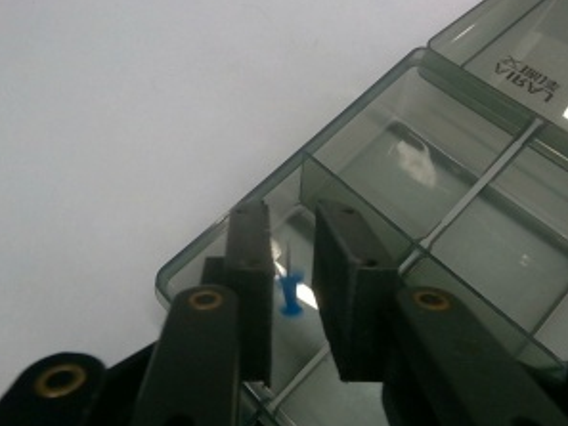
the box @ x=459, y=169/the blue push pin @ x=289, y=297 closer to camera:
blue push pin
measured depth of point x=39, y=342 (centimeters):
15.1
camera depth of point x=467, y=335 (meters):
0.064
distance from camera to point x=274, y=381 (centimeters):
14.7
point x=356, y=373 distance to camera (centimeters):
7.7
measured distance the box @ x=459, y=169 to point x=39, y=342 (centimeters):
18.5
